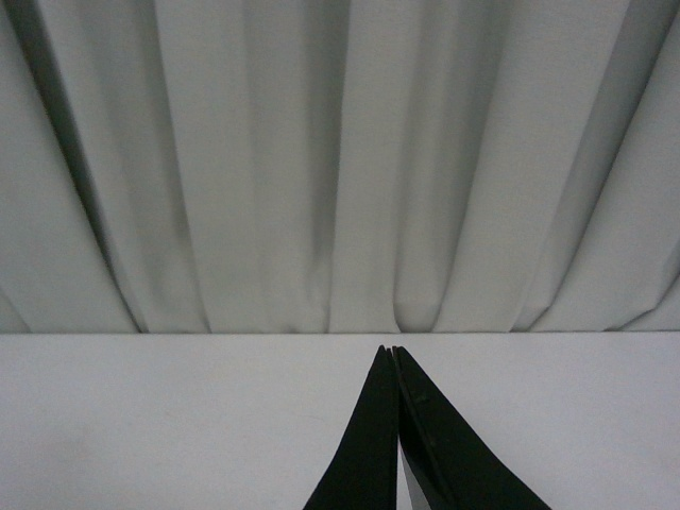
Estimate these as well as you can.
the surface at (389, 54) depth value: 304 mm
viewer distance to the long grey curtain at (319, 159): 370 mm
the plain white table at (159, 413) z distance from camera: 417 mm
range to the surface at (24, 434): 394 mm
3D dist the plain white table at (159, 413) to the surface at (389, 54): 386 mm
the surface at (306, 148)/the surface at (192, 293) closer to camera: The surface at (306, 148)
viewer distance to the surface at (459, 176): 385 mm
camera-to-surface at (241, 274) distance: 436 mm
